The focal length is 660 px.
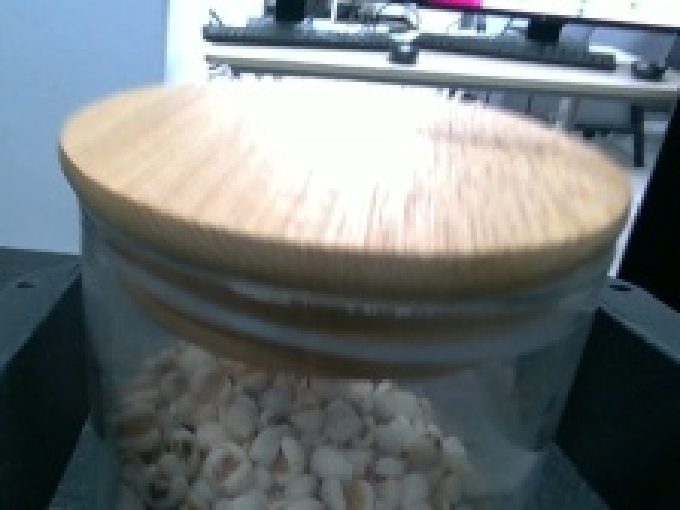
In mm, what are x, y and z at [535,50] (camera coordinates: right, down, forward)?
(448, -476, 1618)

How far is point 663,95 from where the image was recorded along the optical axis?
136.4cm

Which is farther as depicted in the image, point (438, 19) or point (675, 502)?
point (438, 19)

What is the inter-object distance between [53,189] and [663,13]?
1566 mm

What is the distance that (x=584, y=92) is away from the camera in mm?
1397

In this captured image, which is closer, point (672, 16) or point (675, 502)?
point (675, 502)

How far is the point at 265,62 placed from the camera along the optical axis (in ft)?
4.55

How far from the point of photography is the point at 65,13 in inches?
62.17

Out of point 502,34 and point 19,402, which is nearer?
point 19,402

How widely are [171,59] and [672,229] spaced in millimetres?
1279

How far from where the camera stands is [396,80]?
1369mm

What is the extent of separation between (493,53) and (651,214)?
50.4cm

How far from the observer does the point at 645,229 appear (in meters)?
1.36

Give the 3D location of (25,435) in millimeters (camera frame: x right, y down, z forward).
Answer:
(-35, 20, 70)

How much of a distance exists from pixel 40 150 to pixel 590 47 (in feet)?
4.73

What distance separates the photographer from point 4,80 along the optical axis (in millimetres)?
1600

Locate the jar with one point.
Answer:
(326, 417)

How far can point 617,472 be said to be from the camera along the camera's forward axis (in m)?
0.09
